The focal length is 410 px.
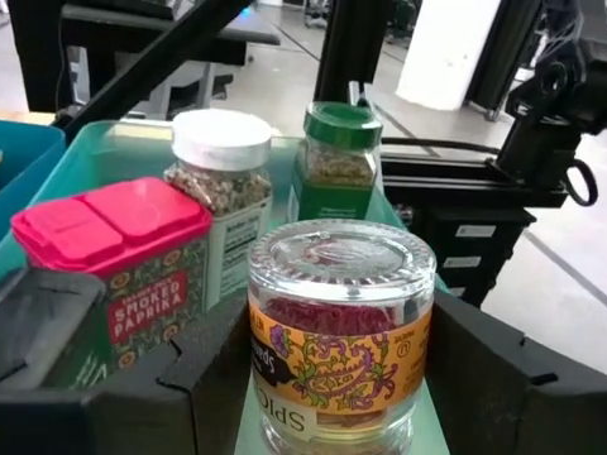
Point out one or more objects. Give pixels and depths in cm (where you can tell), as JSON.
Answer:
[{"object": "green-lidded jar", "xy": [340, 157], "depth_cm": 22.7}, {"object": "pink-lidded paprika box", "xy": [120, 254], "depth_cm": 14.6}, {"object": "white-lidded jar", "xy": [221, 166], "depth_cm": 17.5}, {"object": "glass spice jar", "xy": [342, 330]}]

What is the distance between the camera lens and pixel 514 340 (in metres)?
0.073

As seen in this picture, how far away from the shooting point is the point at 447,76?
11.594 ft

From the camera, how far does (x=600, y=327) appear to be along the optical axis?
1.557 metres

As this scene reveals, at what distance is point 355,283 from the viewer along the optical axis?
0.082m

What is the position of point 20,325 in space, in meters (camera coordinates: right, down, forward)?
(-0.076, 0.026, 0.107)

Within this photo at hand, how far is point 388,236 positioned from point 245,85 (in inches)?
131.92

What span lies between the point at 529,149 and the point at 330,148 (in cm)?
29.7

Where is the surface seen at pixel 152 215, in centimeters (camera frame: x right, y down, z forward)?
(-6.0, -0.5, 16.2)

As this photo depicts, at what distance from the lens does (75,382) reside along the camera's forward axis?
0.361ft

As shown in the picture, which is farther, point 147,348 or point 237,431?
point 147,348

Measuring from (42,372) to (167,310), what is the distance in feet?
0.262

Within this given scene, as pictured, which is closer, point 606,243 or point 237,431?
point 237,431

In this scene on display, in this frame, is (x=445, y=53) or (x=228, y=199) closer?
(x=228, y=199)

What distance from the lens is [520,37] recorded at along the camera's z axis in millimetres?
3463

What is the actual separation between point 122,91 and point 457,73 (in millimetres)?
3745

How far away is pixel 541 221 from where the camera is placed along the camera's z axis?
2.247 meters

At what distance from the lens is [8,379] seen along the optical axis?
0.093 meters
